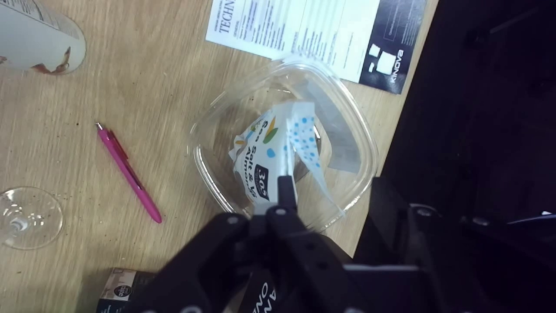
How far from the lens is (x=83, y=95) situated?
0.36m

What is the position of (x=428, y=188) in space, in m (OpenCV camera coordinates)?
(0.672, 0.135, 1.422)

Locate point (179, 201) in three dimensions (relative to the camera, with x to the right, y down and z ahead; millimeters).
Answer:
(-125, 56, 405)

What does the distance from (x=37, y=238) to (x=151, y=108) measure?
20.5 cm

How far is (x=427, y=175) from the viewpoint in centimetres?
141.0

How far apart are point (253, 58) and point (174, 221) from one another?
0.23m

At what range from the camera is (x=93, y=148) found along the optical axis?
0.37 m

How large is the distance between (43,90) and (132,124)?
0.314ft

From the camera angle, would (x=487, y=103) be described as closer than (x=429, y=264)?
No

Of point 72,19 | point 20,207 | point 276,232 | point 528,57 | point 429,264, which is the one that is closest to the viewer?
point 429,264

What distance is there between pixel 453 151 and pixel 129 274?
1.42 m

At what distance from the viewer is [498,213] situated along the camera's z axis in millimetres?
1532

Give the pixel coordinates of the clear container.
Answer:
[364,129]

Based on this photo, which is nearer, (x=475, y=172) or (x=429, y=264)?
(x=429, y=264)

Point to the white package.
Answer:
[273, 147]

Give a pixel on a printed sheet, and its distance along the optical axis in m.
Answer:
(313,33), 0.403 m

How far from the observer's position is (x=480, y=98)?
4.603 ft

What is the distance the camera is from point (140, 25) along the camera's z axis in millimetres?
357

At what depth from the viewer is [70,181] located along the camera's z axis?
37.3 centimetres

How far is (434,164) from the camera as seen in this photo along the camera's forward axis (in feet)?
4.62
